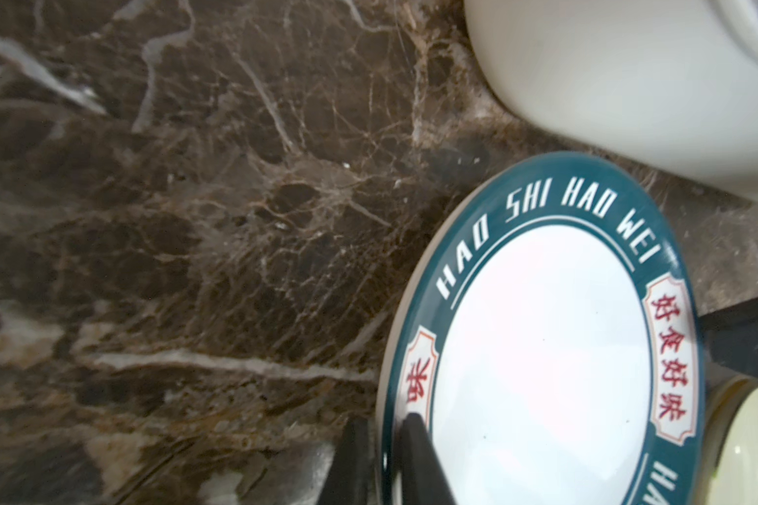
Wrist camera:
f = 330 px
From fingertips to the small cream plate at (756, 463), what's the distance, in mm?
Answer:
303
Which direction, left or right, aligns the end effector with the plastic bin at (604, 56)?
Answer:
right
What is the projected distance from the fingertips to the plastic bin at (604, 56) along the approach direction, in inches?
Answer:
1.9
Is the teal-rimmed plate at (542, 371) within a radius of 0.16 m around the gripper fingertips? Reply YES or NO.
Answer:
YES.
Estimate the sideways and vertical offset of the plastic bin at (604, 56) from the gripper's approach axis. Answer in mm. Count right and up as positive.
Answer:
67, 91
